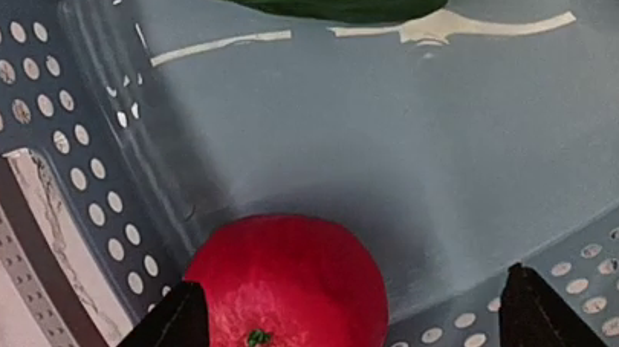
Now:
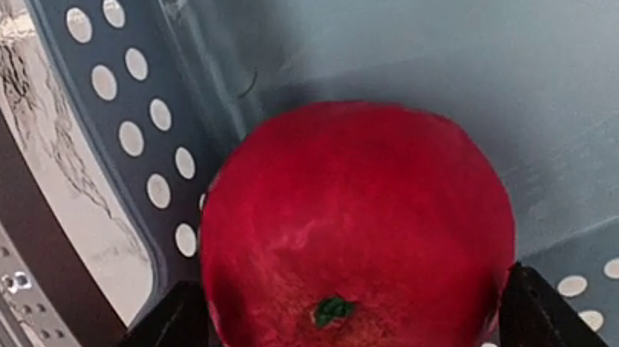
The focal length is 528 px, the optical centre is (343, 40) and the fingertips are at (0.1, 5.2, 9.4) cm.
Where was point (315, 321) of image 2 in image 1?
[247, 345]
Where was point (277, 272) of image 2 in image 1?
[224, 315]
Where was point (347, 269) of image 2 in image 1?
[263, 312]
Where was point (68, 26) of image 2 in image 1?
[72, 180]
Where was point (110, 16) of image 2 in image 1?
[96, 171]
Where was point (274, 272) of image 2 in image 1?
[222, 315]
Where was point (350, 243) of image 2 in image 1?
[264, 297]
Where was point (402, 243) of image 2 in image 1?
[298, 297]
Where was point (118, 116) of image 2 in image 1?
[107, 236]
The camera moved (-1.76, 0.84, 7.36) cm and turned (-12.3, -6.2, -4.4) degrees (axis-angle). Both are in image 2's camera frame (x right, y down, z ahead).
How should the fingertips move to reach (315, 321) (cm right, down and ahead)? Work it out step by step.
In image 1: (247, 345)
Lens distortion: too large to triangulate
Depth by eye ≈ 8.9 cm
Right of the camera ≈ -0.5 cm
Down from the camera ≈ 5.3 cm
From the fingertips = (right, down, depth) − fingertips = (-0.5, 5.3, 8.9) − (0.1, 5.2, 9.4) = (-0.6, 0.1, -0.5) cm
Between the fingers? yes
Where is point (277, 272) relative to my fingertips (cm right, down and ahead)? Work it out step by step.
In image 1: (224, 315)
Lens distortion: too large to triangulate
Depth by eye ≈ 8.9 cm
Right of the camera ≈ -1.2 cm
Down from the camera ≈ 4.2 cm
From the fingertips = (right, down, depth) − fingertips = (-1.2, 4.2, 8.9) − (0.1, 5.2, 9.4) = (-1.3, -1.0, -0.5) cm
Between the fingers? maybe
